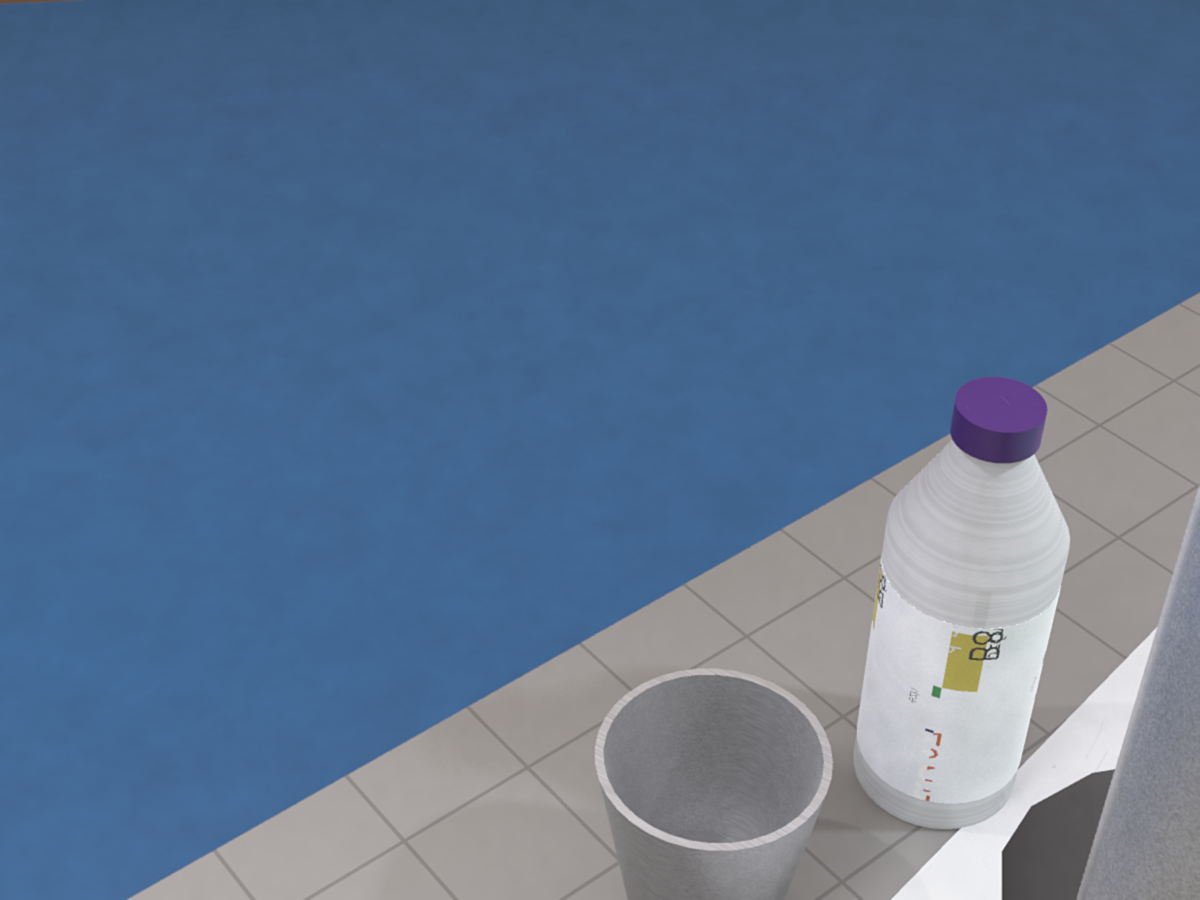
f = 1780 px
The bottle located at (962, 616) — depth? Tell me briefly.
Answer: About 60.5 cm.
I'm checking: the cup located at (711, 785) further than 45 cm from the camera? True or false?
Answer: true
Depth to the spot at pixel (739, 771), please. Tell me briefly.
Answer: The camera is 65.3 cm from the spot at pixel (739, 771).
